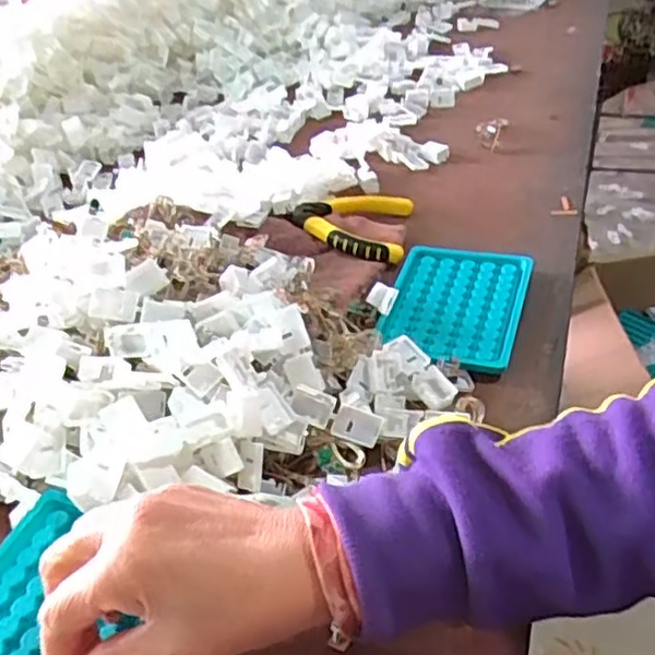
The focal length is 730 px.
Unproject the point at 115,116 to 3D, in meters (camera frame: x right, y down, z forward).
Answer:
(-0.239, -0.237, 0.845)

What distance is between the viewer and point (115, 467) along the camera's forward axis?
0.38 m

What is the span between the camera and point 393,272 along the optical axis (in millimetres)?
592

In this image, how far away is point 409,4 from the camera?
110.2 cm

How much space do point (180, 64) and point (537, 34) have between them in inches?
18.84

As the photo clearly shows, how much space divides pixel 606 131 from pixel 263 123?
175.6cm

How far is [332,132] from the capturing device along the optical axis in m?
0.78

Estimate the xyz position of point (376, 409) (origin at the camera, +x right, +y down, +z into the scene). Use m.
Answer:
(0.029, 0.050, 0.441)

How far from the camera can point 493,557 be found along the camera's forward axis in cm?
28.1

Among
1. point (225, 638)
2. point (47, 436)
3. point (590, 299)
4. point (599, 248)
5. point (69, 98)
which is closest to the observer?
point (225, 638)

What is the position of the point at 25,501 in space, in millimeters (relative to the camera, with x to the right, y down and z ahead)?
(-161, 93, 391)

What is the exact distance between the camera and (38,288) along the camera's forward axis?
46.3 cm

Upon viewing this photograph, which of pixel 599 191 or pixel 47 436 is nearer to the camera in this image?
pixel 47 436

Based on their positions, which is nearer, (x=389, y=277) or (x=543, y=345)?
(x=543, y=345)

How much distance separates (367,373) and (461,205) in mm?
276

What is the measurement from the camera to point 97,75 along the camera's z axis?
90.5 cm

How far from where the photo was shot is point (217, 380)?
1.371 ft

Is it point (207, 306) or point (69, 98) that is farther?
point (69, 98)

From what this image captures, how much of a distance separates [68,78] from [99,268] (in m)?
0.52

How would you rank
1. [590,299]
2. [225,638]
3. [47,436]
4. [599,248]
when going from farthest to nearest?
[599,248]
[590,299]
[47,436]
[225,638]

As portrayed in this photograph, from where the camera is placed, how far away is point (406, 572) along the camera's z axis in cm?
28.2

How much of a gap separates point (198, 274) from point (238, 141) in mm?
340

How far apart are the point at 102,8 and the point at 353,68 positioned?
32.0 centimetres
